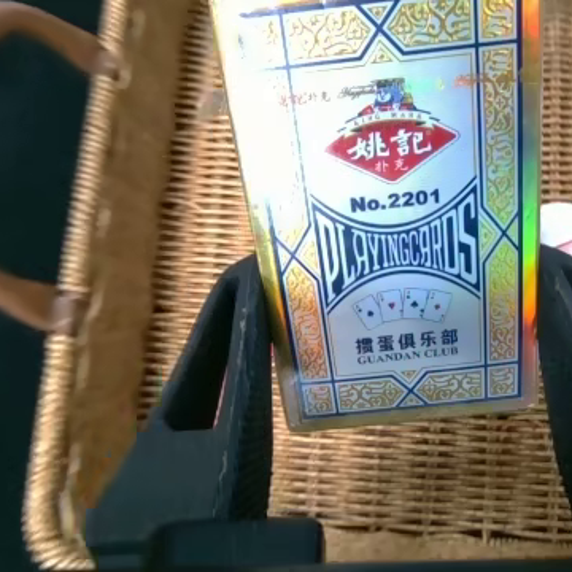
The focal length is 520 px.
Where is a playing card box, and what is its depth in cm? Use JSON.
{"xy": [385, 92], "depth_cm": 9.3}
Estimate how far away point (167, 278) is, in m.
0.259
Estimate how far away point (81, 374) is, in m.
0.198
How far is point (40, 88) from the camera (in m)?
0.287
